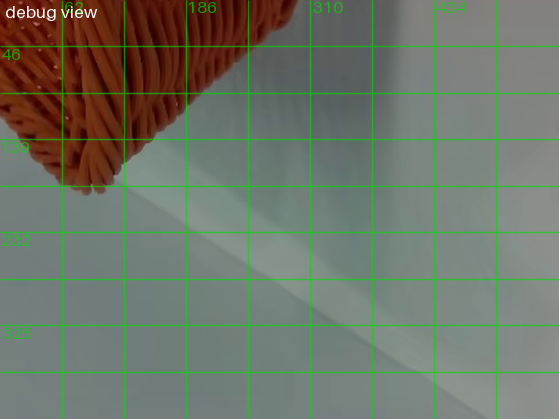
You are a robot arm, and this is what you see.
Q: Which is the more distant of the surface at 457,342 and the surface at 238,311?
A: surface at 238,311
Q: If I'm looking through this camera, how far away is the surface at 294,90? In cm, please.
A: 36.2
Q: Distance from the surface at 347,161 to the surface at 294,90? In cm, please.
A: 4.2
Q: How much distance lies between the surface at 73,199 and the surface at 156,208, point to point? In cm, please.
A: 6.2
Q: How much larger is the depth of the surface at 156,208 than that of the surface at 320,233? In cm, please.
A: 13.5
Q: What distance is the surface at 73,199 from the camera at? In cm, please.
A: 54.2
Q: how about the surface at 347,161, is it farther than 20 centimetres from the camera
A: Yep
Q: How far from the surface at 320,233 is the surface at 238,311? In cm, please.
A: 7.1
